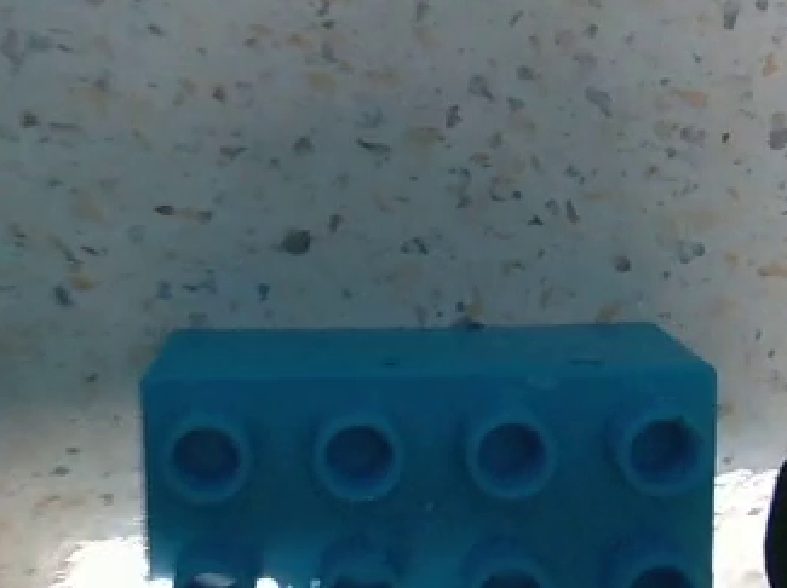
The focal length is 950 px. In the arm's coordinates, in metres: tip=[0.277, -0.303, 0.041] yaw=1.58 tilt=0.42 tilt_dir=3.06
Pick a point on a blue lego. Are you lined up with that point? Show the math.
Blue lego: at (357, 482)
Going straight down, the gripper lands at: (327, 484)
Error right in the picture: about 0.003 m
Error up in the picture: about 0.001 m
Picture right, in the arm's axes = (cos(yaw), sin(yaw)) = (cos(1.58), sin(1.58)) = (-0.009, 1.000)
Picture up, in the arm's axes = (-sin(yaw), cos(yaw)) = (-1.000, -0.009)
Move = error right * picture right + error up * picture up = 0.003 * (-0.009, 1.000) + 0.001 * (-1.000, -0.009) = (-0.001, 0.003) m
New position = tip + move = (0.277, -0.303) + (-0.001, 0.003) = (0.276, -0.300) m
Length of the move = sqrt((-0.001)^2 + 0.003^2) = 0.003 m
Lined up (within 0.02 m)? 0.003 < 0.02, so yes
